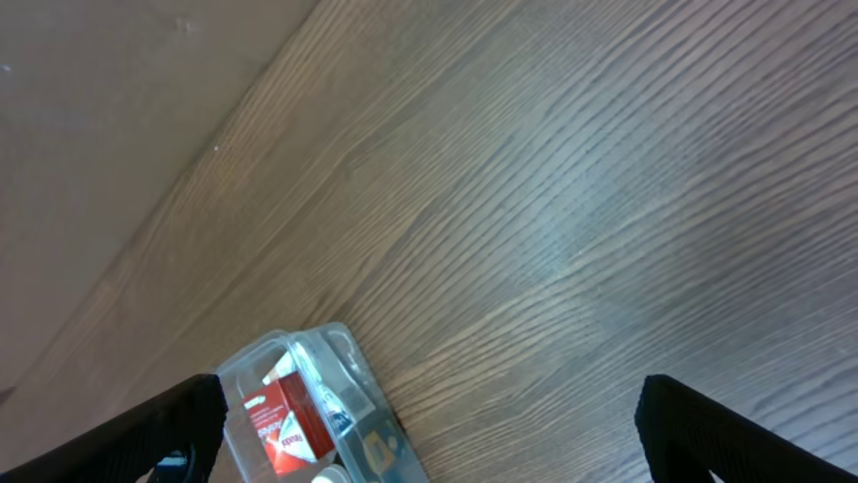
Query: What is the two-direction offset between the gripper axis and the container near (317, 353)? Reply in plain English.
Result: Shift 115 millimeters left and 225 millimeters down.
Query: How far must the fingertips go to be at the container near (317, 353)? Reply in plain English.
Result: 385 millimeters, roughly.
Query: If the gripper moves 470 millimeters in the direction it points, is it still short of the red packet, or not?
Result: no
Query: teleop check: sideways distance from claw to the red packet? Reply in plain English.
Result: 143 millimeters left.
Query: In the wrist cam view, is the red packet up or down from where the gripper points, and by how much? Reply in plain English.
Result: The red packet is 260 millimeters down.
